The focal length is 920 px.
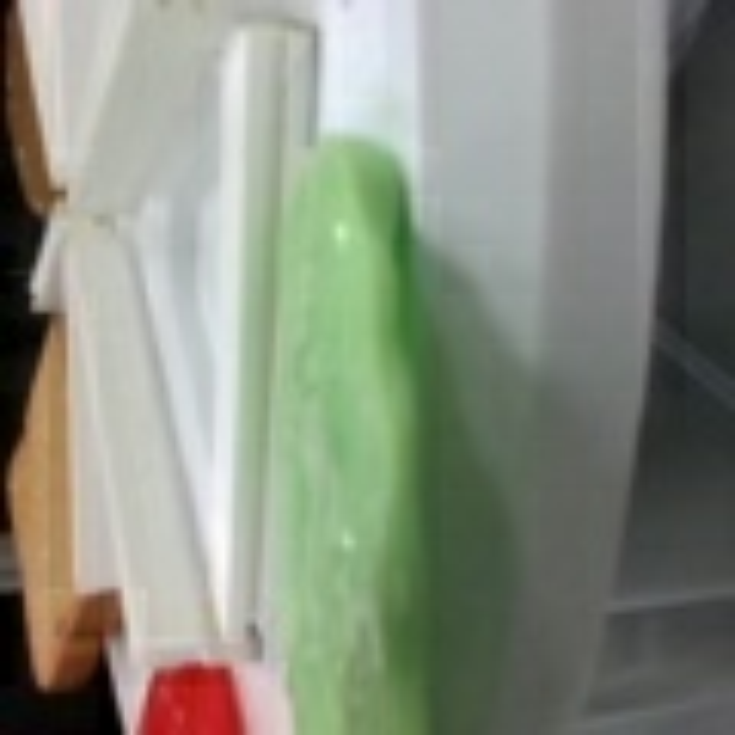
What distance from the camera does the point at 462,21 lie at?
0.061 meters

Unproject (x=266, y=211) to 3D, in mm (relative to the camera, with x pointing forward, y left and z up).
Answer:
(108, 15, 22)

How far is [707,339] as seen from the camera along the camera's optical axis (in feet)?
0.506

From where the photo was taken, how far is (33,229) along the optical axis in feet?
2.029

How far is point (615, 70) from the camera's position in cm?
6.4

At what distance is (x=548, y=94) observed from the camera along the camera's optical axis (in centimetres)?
6.3

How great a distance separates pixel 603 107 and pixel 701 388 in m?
0.085

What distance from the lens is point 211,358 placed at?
158 mm

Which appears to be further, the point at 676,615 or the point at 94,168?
the point at 94,168

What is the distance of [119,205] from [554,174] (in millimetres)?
120

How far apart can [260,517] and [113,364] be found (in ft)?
0.160

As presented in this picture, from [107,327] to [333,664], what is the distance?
0.104 m

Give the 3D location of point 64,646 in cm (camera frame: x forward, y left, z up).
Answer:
(25.5, 9.0, -6.8)

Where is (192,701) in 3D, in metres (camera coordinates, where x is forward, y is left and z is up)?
(0.163, 0.036, -0.053)

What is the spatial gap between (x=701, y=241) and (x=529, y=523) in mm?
100

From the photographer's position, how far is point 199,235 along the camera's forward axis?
0.160 m

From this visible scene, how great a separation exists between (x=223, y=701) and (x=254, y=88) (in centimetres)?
10.4

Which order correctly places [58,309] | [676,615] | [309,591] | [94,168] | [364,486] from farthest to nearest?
[58,309] > [94,168] > [676,615] > [309,591] > [364,486]

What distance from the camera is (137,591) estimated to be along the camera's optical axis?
5.38 inches

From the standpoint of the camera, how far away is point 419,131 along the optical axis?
2.49 inches

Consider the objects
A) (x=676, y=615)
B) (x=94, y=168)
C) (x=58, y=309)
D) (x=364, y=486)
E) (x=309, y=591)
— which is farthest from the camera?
(x=58, y=309)

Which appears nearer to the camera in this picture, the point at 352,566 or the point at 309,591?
the point at 352,566

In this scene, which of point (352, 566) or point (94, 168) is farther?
point (94, 168)
